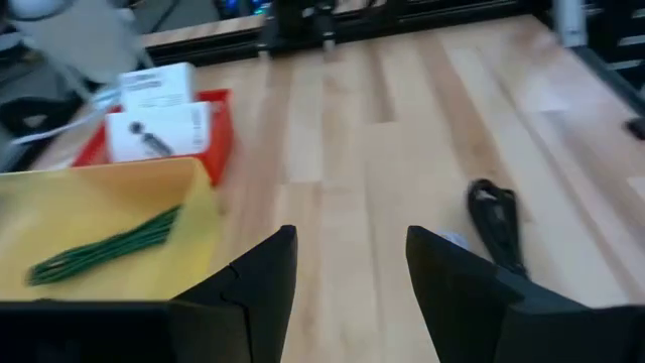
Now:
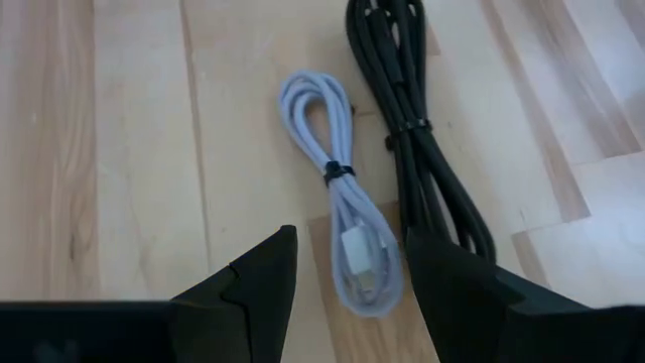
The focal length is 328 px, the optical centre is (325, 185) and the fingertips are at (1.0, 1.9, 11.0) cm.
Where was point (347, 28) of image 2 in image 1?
[466, 207]
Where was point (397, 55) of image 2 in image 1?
[501, 226]
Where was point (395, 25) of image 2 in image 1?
[498, 207]
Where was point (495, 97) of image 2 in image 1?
[579, 253]
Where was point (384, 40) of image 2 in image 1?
[491, 216]
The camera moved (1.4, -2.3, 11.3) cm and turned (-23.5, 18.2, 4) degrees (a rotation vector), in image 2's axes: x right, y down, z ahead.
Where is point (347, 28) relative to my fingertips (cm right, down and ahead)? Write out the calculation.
Match in image 1: (466, 207)
Lens distortion: small
Without the rotation = (466, 207) rotated by (23.5, -18.2, -4) degrees = (354, 64)
Disparity in y = 64 − 28 = 36 px
Pixels from centre = 64 − 185 = -121 px
Depth = (focal length × move down − pixels from centre × move ahead) / disparity = (328 × (-2.3) − (-121) × 11.3) / 36 = (-754.4 − (-1367.3)) / 36 = 612.9 / 36 = 17.0 cm
Right of the camera = (x − centre x) × depth / focal length = (347 − 325) × 17.0 / 328 = 1.1 cm
Down from the camera = (y − centre y) × depth / focal length = (28 − 185) × 17.0 / 328 = -8.1 cm
From the fingertips = (right, down, depth) − fingertips = (1.1, -8.1, 17.0) − (1.0, 1.9, 11.0) = (0.1, -10.0, 6.0) cm
Between the fingers? no
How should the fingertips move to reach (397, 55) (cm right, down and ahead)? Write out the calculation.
Match in image 1: (501, 226)
Lens distortion: small, but the parallax is too slight for a reliable depth
Depth by eye ≈ 14.9 cm
Right of the camera = (x − centre x) × depth / focal length = (397 − 325) × 14.9 / 328 = 3.3 cm
Down from the camera = (y − centre y) × depth / focal length = (55 − 185) × 14.9 / 328 = -5.9 cm
From the fingertips = (right, down, depth) − fingertips = (3.3, -5.9, 14.9) − (1.0, 1.9, 11.0) = (2.3, -7.8, 3.9) cm
Between the fingers? no
